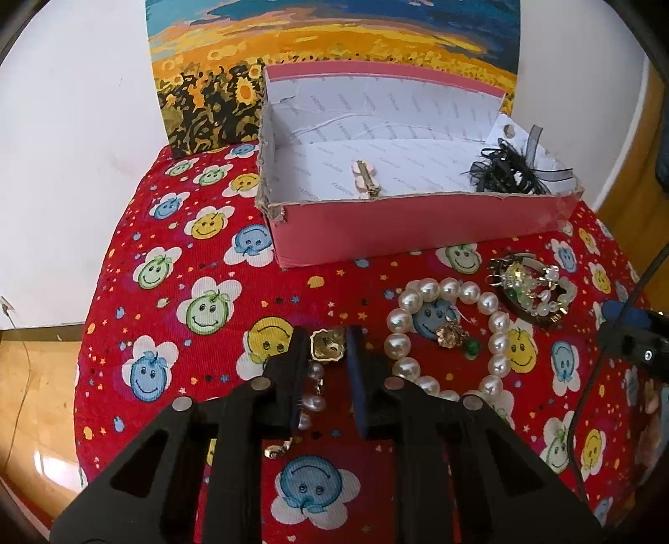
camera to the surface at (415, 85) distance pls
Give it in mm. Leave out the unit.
206
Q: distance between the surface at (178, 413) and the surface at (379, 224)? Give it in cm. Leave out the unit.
12.1
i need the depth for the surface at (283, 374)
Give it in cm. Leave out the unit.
8.6
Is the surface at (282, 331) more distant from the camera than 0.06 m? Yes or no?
yes
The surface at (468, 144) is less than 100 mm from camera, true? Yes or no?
no
